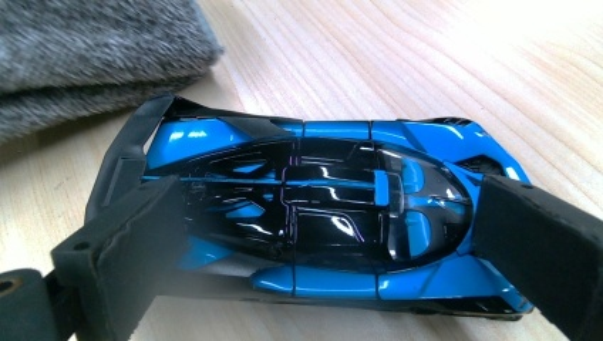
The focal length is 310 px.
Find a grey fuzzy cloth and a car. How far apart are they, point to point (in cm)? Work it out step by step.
Grey fuzzy cloth: pixel (94, 53), depth ≈ 12.1 cm
Car: pixel (332, 202), depth ≈ 9.1 cm
Difference across the image ≈ 10.7 cm
Depth difference = 12.1 − 9.1 = 3.0 cm
Total distance = √(difference across the image² + depth difference²) = √(10.7² + 3.0²) = 11.1 cm
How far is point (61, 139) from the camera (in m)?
0.146
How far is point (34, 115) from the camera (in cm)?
12.5
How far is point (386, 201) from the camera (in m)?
0.091
